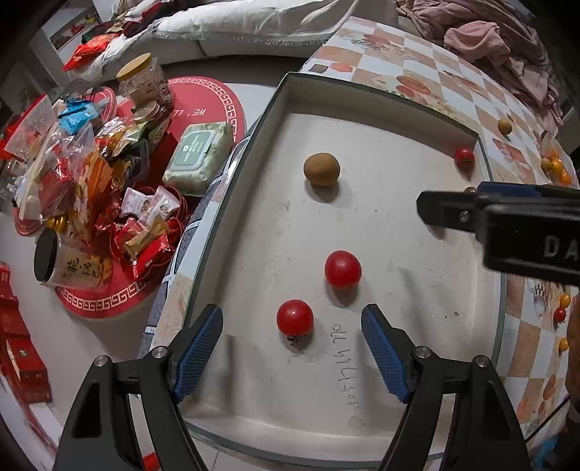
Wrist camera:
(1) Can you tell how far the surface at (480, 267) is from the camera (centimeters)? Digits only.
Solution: 14.3
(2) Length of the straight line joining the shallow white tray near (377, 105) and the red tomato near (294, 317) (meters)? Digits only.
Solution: 0.202
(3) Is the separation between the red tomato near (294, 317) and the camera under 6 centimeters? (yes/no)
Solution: no
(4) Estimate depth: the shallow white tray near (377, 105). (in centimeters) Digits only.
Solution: 17.4
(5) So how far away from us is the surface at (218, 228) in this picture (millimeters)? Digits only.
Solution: 127
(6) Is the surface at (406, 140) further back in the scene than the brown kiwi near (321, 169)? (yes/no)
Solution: yes
